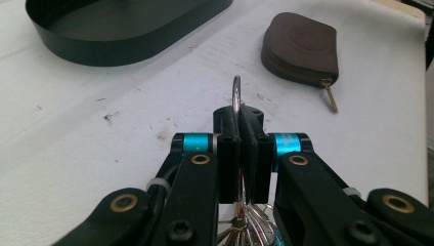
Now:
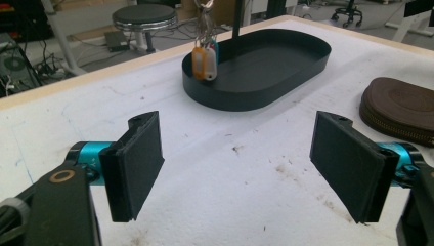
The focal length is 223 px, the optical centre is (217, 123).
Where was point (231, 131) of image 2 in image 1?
[105, 94]
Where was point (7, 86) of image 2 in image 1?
out of view
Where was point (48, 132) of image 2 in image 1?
out of view
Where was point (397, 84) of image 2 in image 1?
[299, 20]
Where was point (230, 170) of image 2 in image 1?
[98, 147]
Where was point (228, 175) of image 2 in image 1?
[94, 154]
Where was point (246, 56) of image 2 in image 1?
out of view
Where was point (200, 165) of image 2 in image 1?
[55, 147]
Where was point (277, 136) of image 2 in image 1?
[164, 94]
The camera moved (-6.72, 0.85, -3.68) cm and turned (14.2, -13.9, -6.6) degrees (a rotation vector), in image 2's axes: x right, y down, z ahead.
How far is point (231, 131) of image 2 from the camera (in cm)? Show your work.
Match in image 1: (105, 94)
Lens distortion: small
Without the rotation = (105, 94) rotated by (-14.2, 13.9, 6.6) degrees = (168, 141)
Disparity in x = 168 - 231 = -63 px
Pixels from centre = 168 - 217 = -49 px
Depth = (focal length × move right - pixels from centre × move ahead) / disparity = (223 × (-6.72) - (-49) × (-3.68)) / (-63) = (-1498.56 - 180.32) / (-63) = -1678.88 / (-63) = 26.6 cm
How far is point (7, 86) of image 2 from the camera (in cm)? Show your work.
Match in image 1: out of view, so can't triangulate
Depth by eye ≈ 113.4 cm
